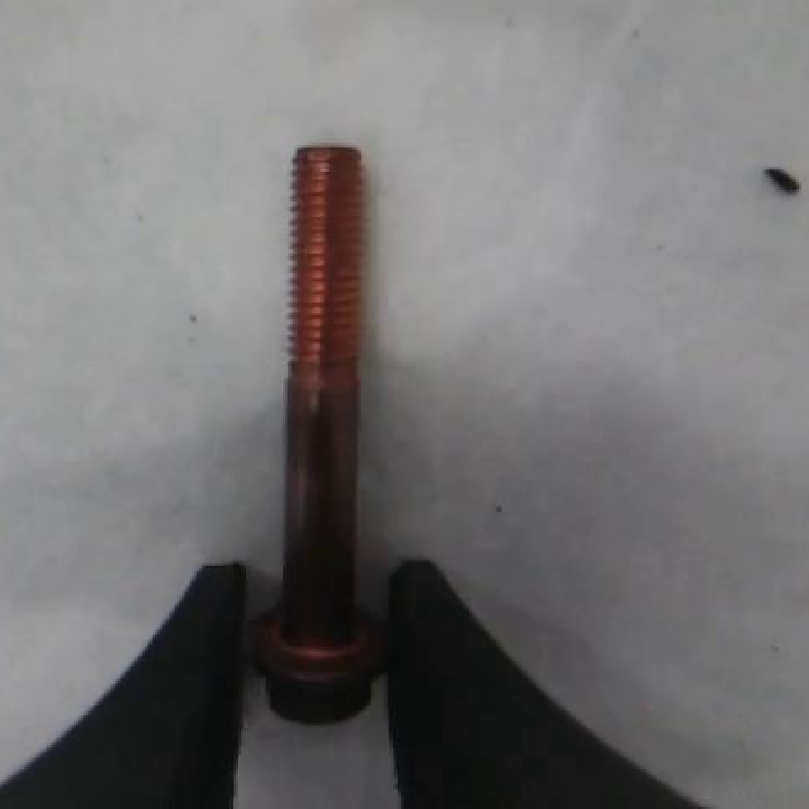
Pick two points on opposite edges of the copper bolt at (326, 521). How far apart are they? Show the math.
Actual span ≈ 7.1 cm
Opposite edges: (314, 724), (350, 148)
Span in pixels = √((350 - 314)² + (724 - 148)²) = 577 px
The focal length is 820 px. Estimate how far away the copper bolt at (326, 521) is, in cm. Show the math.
Depth = focal length × actual span / span in pixels = 820 × 7.1 / 577 = 10.1 cm
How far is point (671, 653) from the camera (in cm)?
12.4
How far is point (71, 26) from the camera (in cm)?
10.2
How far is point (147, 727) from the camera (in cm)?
7.5
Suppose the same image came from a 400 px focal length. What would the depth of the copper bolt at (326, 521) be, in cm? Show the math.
Depth = focal length × actual span / span in pixels = 400 × 7.1 / 577 = 4.9 cm
